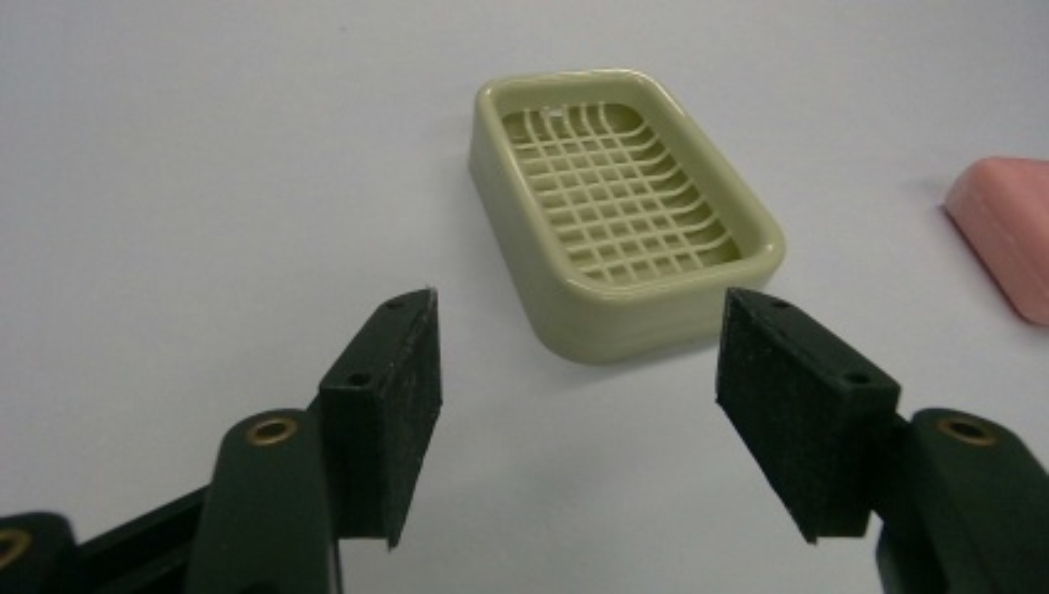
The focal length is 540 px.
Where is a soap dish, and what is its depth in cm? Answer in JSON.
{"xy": [627, 206], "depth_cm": 20.6}
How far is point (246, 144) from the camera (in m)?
0.225
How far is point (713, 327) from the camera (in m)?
0.183
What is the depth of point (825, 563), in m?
0.145
